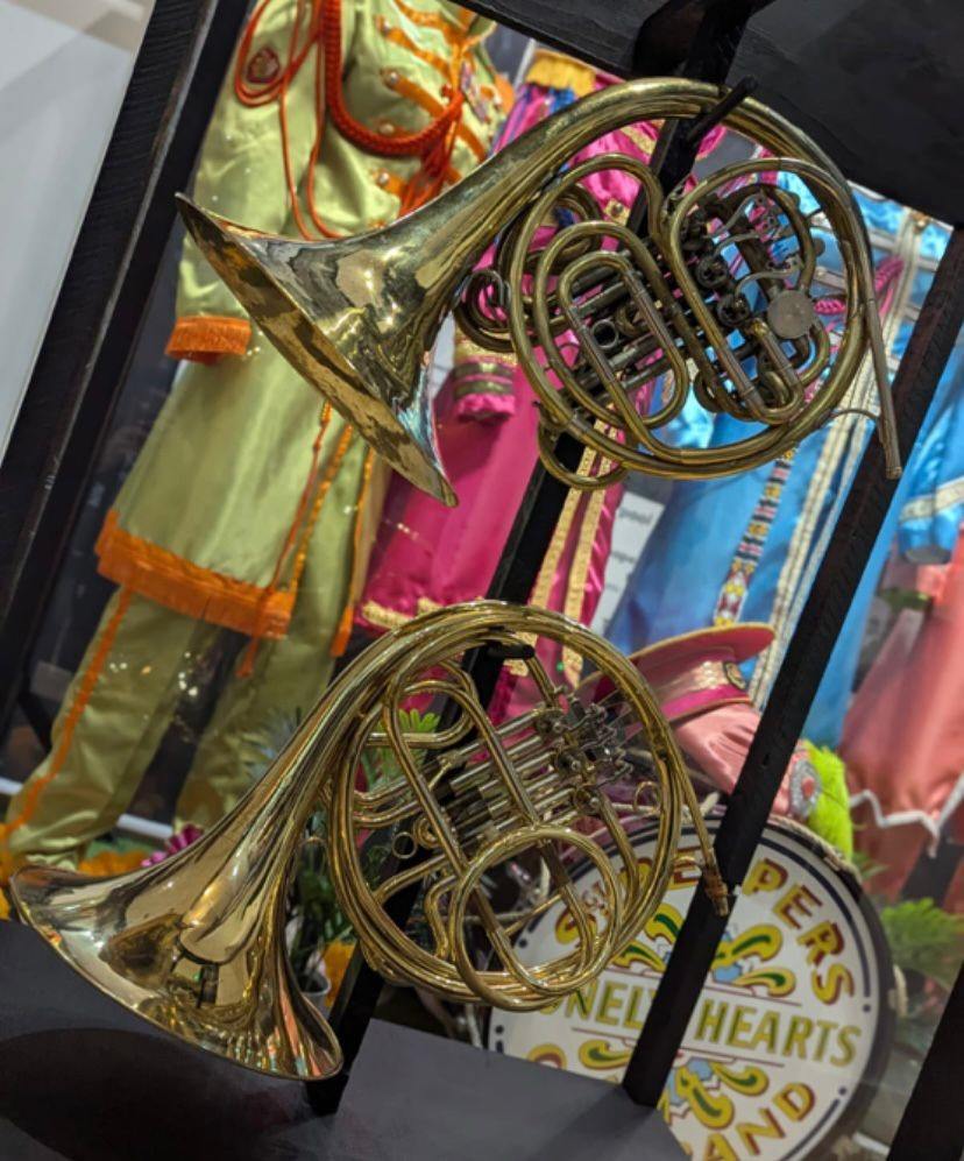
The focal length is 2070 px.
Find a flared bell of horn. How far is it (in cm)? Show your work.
Location: (182, 968)
Edge pixels: (26, 868), (340, 1049)
Apparent span = sqrt((340 - 26)^2 + (1049 - 868)^2) = 362 px
Physical span: about 30.0 cm
Distance = focal length * physical span / apparent span = 2070 * 30.0 / 362 = 171.5 cm
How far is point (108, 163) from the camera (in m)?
1.756
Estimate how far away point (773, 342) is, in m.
1.716
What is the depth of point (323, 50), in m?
2.348
